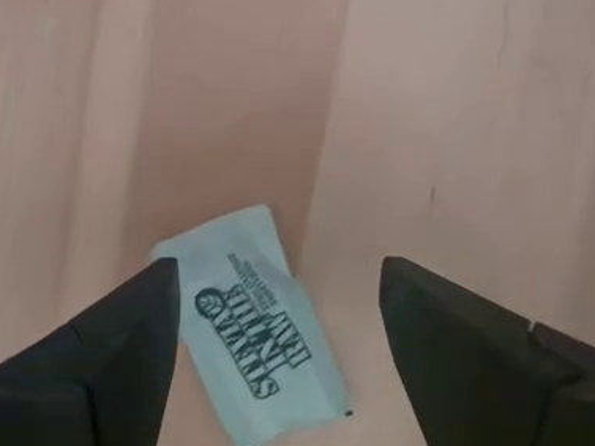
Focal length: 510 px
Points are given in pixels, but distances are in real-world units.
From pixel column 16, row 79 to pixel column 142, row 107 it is 3.2 cm.
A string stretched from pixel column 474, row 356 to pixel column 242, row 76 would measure 8.1 cm.
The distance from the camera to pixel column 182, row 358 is 13.4 cm.
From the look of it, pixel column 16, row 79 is 11.6 cm from the camera.
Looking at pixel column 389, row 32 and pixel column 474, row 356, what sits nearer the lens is pixel column 474, row 356.
